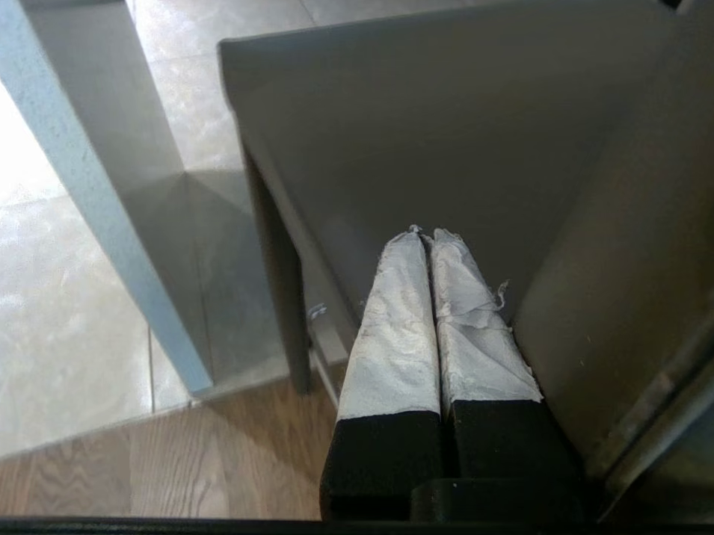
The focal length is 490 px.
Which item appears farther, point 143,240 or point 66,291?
point 66,291

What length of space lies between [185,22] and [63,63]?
5.118 feet

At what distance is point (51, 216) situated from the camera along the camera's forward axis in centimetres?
112.5

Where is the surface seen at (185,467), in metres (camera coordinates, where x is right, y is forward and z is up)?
(-0.262, 0.751, -0.307)

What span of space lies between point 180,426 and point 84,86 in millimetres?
530

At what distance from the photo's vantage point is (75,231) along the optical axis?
3.586 feet

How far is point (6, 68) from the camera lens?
0.400m

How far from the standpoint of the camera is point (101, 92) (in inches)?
22.12

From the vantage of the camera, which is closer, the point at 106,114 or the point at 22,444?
the point at 106,114

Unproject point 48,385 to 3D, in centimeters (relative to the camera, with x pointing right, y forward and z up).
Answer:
(-52.2, 84.2, -20.1)

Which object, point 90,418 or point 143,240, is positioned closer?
point 143,240

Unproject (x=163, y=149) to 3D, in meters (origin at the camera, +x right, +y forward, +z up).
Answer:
(-0.363, 0.936, 0.221)

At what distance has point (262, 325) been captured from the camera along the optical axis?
0.923 m

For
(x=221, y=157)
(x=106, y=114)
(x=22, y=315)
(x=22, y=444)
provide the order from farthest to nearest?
(x=221, y=157)
(x=22, y=315)
(x=22, y=444)
(x=106, y=114)

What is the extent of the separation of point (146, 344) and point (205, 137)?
0.649 m

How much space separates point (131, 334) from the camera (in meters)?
0.910

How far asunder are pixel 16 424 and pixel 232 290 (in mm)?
406

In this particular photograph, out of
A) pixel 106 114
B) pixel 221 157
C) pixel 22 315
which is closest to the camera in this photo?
pixel 106 114

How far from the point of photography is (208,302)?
953 millimetres

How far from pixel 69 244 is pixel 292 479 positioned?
0.712m

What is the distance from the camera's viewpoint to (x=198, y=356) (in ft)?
2.510

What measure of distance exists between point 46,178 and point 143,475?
83.2 cm

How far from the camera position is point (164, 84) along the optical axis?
1.504 metres
